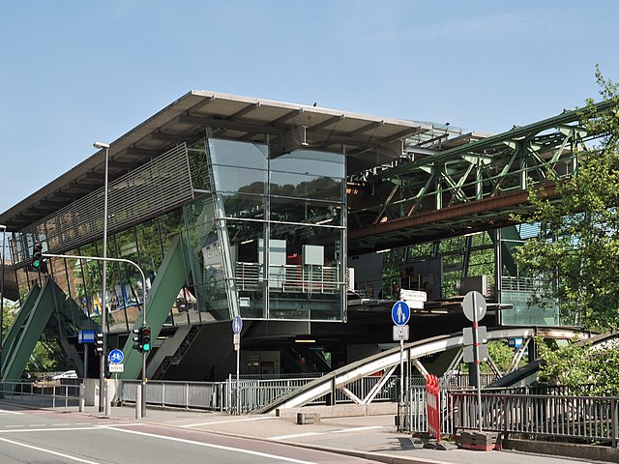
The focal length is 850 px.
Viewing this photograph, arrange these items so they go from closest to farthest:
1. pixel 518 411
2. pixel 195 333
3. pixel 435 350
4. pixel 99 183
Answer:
pixel 518 411
pixel 435 350
pixel 195 333
pixel 99 183

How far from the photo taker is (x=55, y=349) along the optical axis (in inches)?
2662

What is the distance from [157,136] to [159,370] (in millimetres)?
12463

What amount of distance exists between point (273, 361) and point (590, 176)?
36.6 m

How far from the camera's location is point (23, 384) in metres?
47.3

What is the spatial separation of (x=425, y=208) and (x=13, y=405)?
23532mm

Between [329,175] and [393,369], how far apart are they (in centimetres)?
1116

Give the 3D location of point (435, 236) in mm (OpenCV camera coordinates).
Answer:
(7049, 242, 47336)

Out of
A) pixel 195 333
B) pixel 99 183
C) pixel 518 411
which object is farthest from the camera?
pixel 99 183

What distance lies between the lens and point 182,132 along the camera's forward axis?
37.7 meters

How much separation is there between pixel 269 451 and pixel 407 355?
1424 centimetres

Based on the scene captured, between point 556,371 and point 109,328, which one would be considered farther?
point 109,328

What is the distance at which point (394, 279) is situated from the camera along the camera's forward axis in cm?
5051

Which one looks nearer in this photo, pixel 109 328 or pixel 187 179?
pixel 187 179

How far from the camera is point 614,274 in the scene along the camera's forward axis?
18.5 meters

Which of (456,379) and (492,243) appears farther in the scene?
(492,243)

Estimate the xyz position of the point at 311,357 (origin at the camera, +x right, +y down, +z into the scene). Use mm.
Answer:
(168, 8605, 58457)

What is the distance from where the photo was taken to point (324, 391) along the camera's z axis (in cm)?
3076

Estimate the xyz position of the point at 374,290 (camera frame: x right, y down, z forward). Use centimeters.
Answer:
(390, 350, 5073)

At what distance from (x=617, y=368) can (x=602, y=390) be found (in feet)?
1.94

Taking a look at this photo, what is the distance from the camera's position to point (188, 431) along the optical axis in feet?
82.8

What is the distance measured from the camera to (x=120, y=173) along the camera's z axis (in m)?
46.8

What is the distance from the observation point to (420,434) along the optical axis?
1940 centimetres
